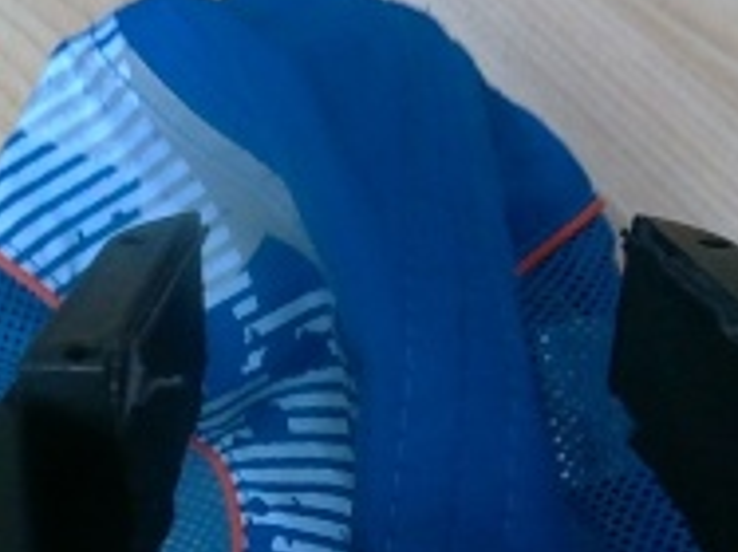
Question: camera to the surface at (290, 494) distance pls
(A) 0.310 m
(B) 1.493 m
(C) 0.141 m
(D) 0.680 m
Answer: (C)

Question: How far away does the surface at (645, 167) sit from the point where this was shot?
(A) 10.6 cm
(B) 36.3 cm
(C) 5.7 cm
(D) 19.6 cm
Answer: (D)

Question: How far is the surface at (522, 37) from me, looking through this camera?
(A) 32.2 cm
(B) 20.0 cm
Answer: (B)

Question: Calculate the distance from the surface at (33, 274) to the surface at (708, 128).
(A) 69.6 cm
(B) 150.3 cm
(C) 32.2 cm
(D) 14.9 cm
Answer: (D)

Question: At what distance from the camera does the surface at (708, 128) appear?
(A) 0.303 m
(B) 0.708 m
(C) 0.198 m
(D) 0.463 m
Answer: (C)

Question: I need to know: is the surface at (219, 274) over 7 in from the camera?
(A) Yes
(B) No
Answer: (B)

